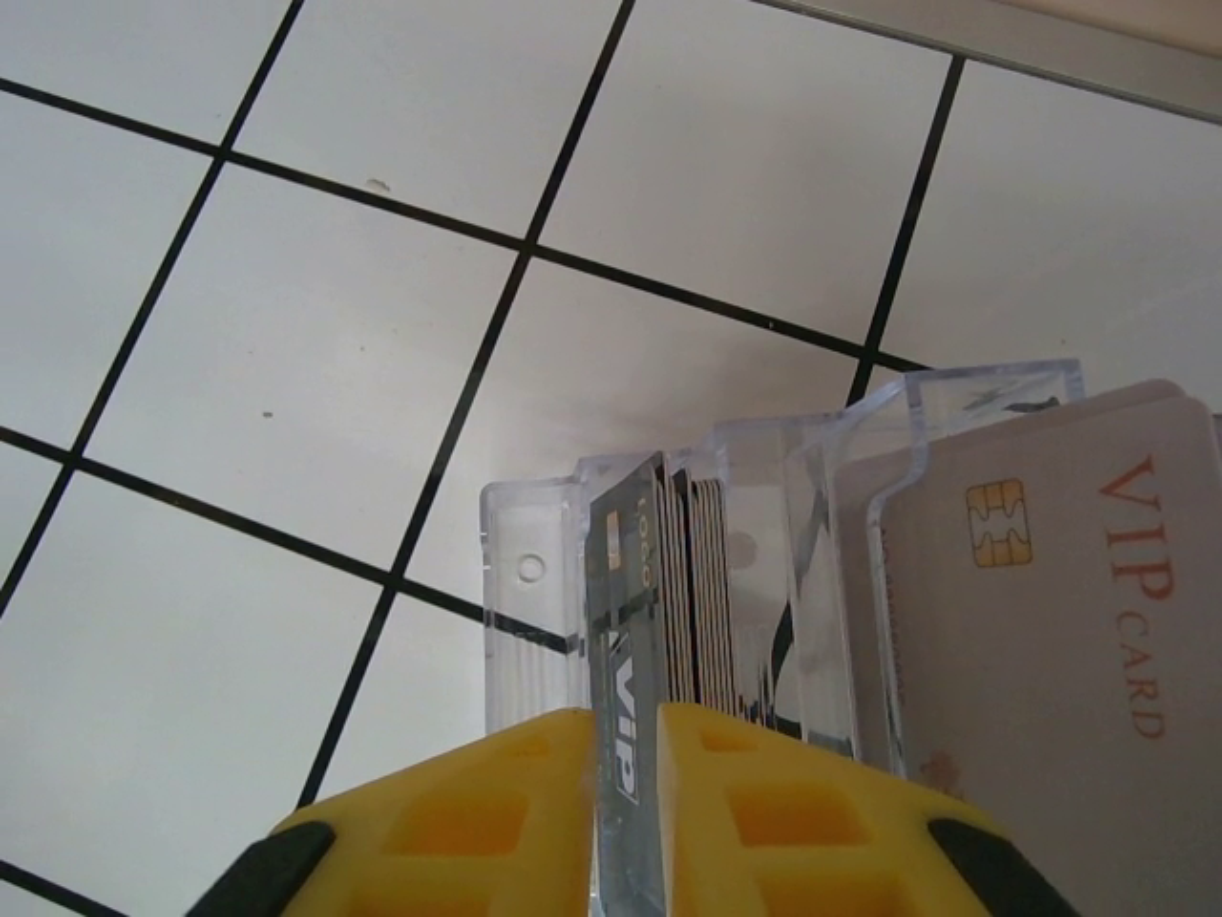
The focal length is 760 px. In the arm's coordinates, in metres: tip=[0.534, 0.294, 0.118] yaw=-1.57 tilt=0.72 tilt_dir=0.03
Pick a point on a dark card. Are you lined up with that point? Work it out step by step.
Dark card: pixel (625, 669)
Spot straight below the gripper: (632, 725)
Offset right in the picture ≈ -0.002 m
Offset up in the picture ≈ 0.009 m
Picture right, in the arm's axes = (cos(yaw), sin(yaw)) = (cos(-1.57), sin(-1.57)) = (0.001, -1.000)
Picture up, in the arm's axes = (-sin(yaw), cos(yaw)) = (1.000, 0.001)
Move = offset right × picture right + offset up × picture up = -0.002 × (0.001, -1.000) + 0.009 × (1.000, 0.001) = (0.009, 0.002) m
Goal = tip + move = (0.534, 0.294) + (0.009, 0.002) = (0.543, 0.296) m
Length of the move = √(0.009² + 0.002²) = 0.009 m
Lined up (within 0.02 m)? 0.009 < 0.02, so yes
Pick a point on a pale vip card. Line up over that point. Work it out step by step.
Pale vip card: pixel (1070, 631)
Spot straight below the gripper: (632, 725)
Offset right in the picture ≈ 0.052 m
Offset up in the picture ≈ 0.012 m
Picture right, in the arm's axes = (cos(yaw), sin(yaw)) = (cos(-1.57), sin(-1.57)) = (0.001, -1.000)
Picture up, in the arm's axes = (-sin(yaw), cos(yaw)) = (1.000, 0.001)
Move = offset right × picture right + offset up × picture up = 0.052 × (0.001, -1.000) + 0.012 × (1.000, 0.001) = (0.012, -0.052) m
Goal = tip + move = (0.534, 0.294) + (0.012, -0.052) = (0.546, 0.242) m
Length of the move = √(0.012² + (-0.052)²) = 0.053 m
Lined up before moving (within 0.02 m)? 0.053 ≥ 0.02, so no
